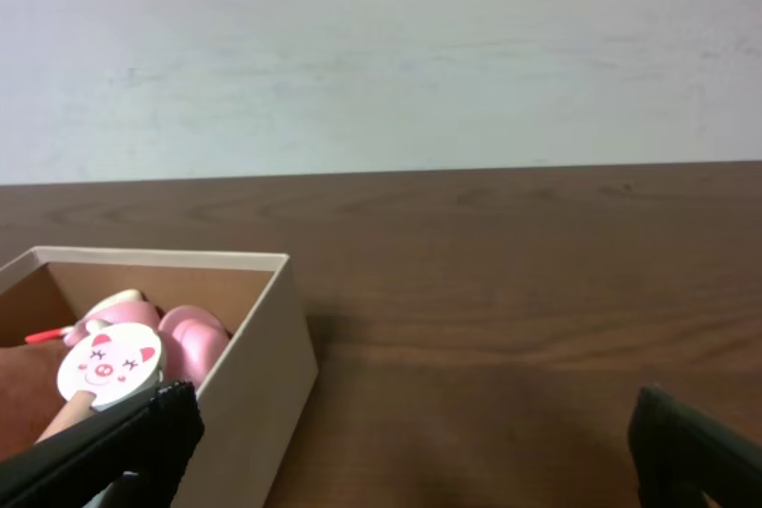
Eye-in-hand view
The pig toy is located 22.3 cm from the end effector's fingertips.
